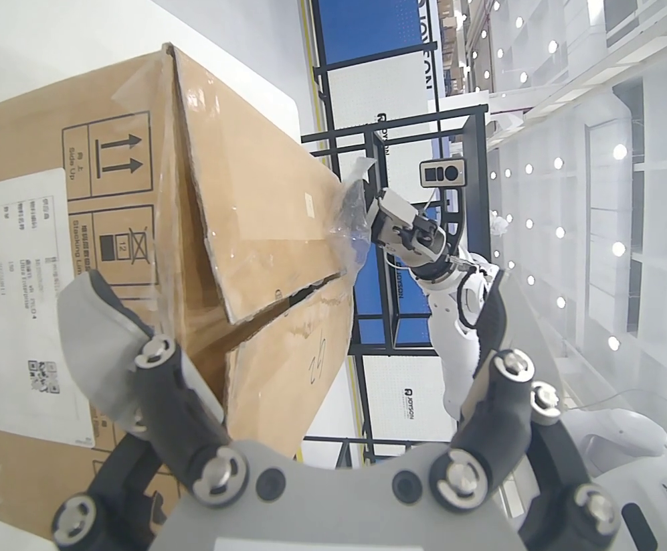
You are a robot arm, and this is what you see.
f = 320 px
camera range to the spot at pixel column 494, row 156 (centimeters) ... 565.5
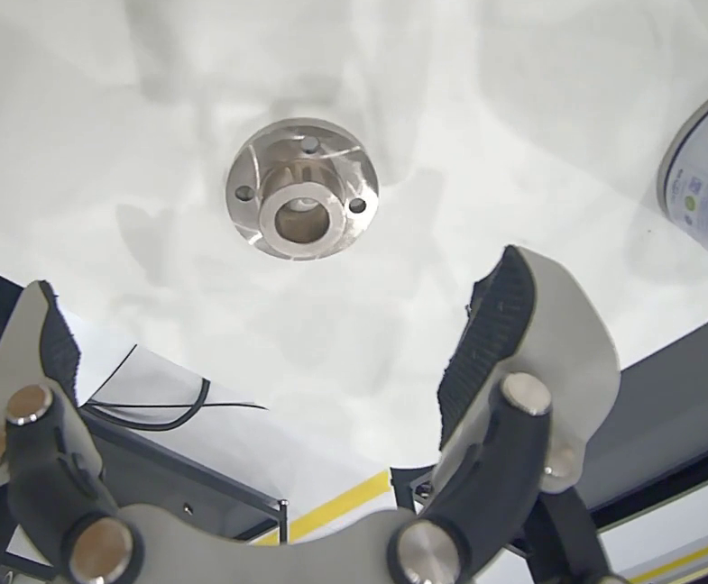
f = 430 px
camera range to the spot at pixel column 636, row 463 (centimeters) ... 73.2
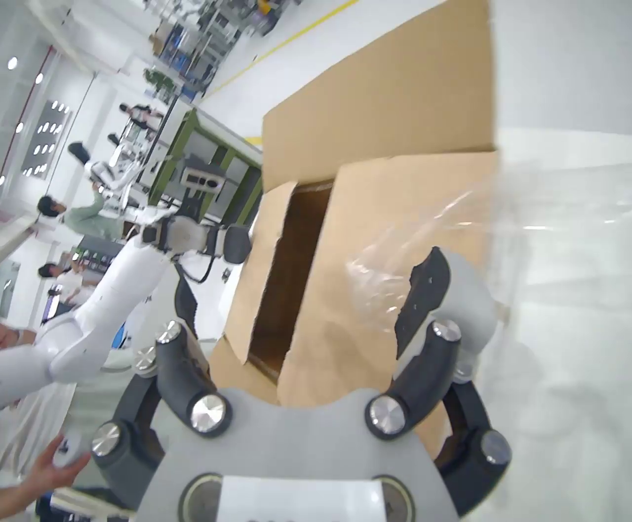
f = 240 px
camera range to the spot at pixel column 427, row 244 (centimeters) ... 16.1
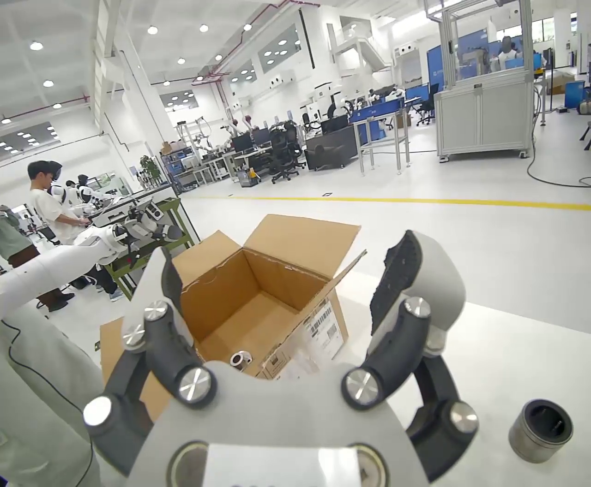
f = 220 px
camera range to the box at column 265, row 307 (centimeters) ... 59.9
